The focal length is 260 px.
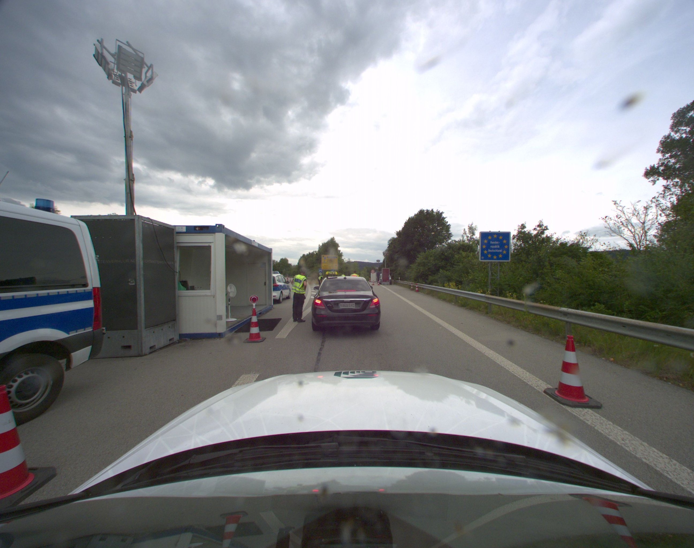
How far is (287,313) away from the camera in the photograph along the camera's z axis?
10214 millimetres

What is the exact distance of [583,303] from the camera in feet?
26.4

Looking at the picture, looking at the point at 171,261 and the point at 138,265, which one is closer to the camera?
the point at 138,265

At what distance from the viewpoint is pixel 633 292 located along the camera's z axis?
664cm

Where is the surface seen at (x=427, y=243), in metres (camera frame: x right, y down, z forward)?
(11.78, -4.41, 40.60)

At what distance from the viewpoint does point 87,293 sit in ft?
11.3

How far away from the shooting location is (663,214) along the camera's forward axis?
7.55 m

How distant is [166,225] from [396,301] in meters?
11.4

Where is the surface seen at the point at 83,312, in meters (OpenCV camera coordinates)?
(-3.46, 0.51, 3.36)

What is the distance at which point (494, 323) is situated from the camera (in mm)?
7865

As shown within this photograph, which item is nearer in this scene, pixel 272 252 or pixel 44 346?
pixel 44 346

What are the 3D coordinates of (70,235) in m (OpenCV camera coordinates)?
(-3.60, -0.47, 3.32)

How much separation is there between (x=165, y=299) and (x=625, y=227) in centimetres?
1404

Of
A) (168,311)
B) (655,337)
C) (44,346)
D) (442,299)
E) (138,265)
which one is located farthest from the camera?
(442,299)

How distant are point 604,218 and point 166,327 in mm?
15106

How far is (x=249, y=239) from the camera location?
8.76 metres

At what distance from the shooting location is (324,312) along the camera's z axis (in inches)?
243

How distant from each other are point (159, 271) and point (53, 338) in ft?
9.16

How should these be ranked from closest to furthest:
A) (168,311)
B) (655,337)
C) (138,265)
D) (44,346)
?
(44,346) < (655,337) < (138,265) < (168,311)

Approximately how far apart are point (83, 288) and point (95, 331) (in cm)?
59

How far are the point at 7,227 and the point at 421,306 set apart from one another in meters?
11.8

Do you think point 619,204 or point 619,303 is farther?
point 619,204

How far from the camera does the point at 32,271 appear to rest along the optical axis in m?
2.80
